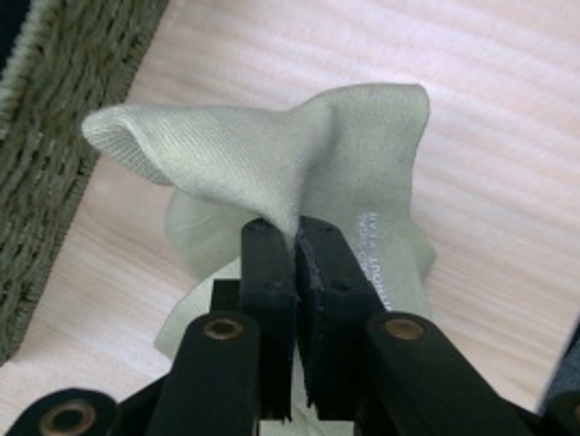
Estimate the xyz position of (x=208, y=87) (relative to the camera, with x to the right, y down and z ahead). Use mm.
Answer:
(-35, -55, 195)

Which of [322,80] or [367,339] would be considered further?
[322,80]

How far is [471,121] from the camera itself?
190 millimetres

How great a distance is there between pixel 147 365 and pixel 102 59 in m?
0.12

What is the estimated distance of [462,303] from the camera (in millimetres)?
187

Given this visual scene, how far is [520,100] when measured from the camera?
7.46 inches

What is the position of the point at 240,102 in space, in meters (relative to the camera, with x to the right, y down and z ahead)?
(-0.021, -0.048, 0.194)

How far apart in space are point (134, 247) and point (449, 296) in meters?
0.13

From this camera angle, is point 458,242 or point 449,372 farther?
point 458,242

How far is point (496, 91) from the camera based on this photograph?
0.19 m

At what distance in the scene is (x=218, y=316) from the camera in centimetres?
7.4

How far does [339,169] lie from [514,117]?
0.09m

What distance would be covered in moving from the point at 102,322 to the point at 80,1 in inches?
4.90

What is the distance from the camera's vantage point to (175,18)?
19.7cm

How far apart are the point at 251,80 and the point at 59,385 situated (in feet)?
0.50

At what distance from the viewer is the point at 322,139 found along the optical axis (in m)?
0.12

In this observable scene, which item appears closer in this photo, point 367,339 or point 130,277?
point 367,339

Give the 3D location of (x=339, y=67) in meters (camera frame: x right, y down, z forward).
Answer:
(0.019, -0.061, 0.193)

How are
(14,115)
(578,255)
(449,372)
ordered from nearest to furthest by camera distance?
(449,372) → (14,115) → (578,255)

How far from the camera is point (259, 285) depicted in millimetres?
80

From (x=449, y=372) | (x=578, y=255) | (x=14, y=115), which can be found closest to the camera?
(x=449, y=372)

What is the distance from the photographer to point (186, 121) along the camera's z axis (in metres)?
0.11

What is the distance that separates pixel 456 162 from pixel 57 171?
0.15 metres
